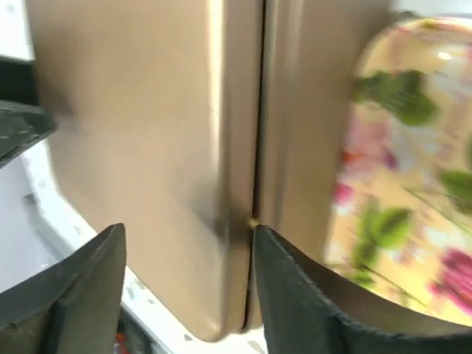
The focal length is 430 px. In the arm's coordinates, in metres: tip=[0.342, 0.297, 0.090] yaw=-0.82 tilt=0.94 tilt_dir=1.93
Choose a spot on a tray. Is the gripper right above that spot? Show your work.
Tray: pixel (430, 228)
Going straight down, the gripper lands at: (200, 229)
Offset right in the image ≈ 0.050 m
Offset up in the image ≈ -0.005 m
Image right, in the arm's axes = (cos(yaw), sin(yaw)) = (cos(-0.82), sin(-0.82)) = (0.682, -0.731)
Image up, in the arm's axes = (-sin(yaw), cos(yaw)) = (0.731, 0.682)
Move = offset right × image right + offset up × image up = 0.050 × (0.682, -0.731) + (-0.005) × (0.731, 0.682) = (0.030, -0.040) m
New position = tip + move = (0.342, 0.297) + (0.030, -0.040) = (0.372, 0.257) m
Distance to move = √(0.030² + (-0.040)²) = 0.050 m
Lined up (within 0.02 m)? 0.050 ≥ 0.02, so no
